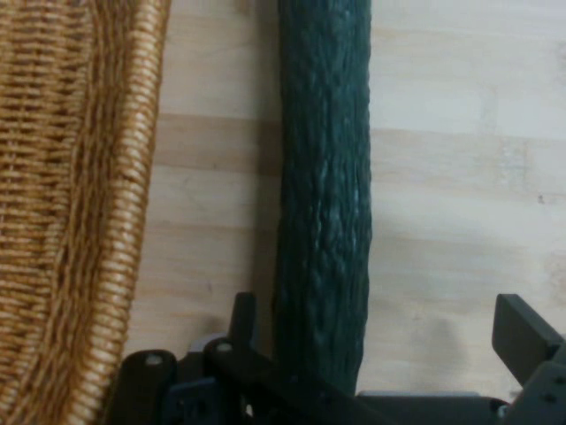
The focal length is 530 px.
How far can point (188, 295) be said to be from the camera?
216mm

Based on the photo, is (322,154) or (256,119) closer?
(322,154)

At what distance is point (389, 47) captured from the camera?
0.243 meters

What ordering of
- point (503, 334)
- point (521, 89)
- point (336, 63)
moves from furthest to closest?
1. point (521, 89)
2. point (336, 63)
3. point (503, 334)

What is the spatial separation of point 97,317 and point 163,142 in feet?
0.355

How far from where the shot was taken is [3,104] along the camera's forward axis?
0.225 meters

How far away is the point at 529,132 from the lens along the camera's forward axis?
0.236 m

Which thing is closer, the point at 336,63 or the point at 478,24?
the point at 336,63

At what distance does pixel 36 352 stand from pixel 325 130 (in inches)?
5.33

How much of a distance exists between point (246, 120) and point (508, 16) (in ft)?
0.431

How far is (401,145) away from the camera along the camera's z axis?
0.765 feet

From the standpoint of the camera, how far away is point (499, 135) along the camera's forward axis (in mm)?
235

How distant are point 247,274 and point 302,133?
62 millimetres

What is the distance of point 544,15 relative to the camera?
25.0 centimetres

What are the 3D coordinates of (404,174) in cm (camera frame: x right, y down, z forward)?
(5.2, -1.6, 23.0)

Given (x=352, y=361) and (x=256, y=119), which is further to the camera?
(x=256, y=119)

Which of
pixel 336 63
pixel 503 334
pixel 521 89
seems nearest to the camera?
pixel 503 334

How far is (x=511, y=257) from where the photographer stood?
0.732ft

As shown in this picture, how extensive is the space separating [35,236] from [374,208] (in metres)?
0.137

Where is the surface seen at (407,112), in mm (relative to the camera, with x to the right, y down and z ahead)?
(55, -44, 237)

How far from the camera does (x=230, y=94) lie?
0.236 meters

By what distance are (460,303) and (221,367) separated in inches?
5.12

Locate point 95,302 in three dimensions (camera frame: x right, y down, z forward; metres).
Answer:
(-0.049, 0.024, 0.140)
